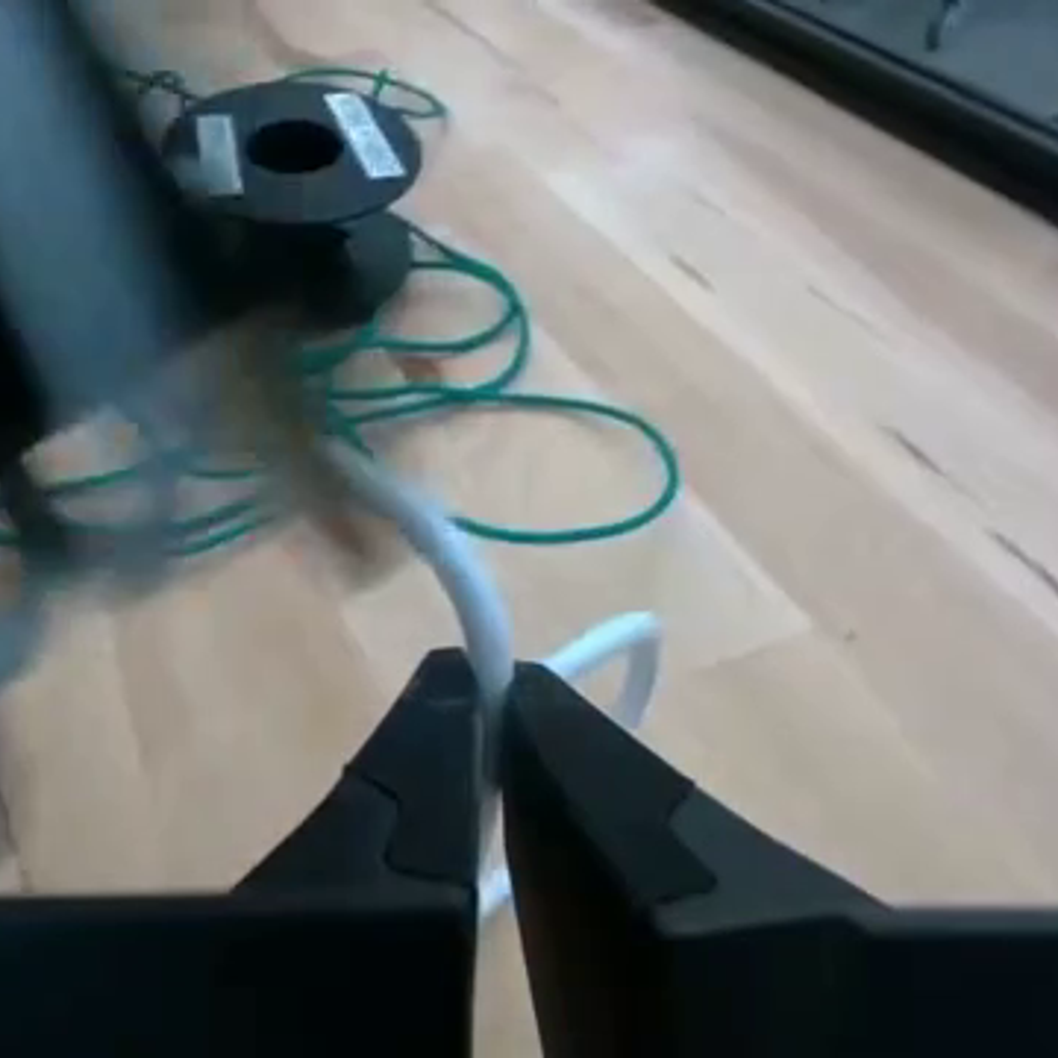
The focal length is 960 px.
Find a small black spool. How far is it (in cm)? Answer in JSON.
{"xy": [295, 151], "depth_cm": 26.0}
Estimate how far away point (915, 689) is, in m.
0.18
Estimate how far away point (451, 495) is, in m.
0.22
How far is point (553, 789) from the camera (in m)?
0.08
